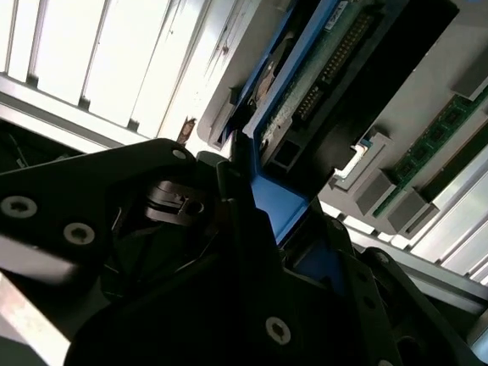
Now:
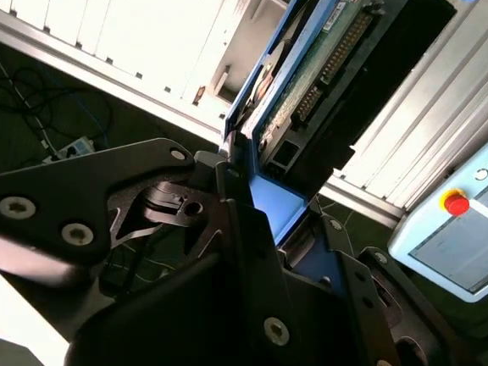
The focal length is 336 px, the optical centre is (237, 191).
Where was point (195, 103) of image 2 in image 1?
hidden
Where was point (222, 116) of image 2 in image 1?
hidden
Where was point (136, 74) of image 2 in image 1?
[80, 102]
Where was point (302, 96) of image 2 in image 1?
moved
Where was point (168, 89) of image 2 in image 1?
[134, 125]
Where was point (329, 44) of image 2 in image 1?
moved
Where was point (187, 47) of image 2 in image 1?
[162, 57]
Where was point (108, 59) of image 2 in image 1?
[29, 80]
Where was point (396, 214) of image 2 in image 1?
[483, 295]
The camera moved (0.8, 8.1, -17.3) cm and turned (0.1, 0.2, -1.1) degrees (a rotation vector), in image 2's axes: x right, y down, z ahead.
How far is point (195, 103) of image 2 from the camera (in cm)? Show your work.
In image 1: hidden, so can't triangulate
Depth ≈ 45.2 cm
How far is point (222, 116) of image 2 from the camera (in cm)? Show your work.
In image 1: hidden, so can't triangulate
Depth ≈ 46.0 cm
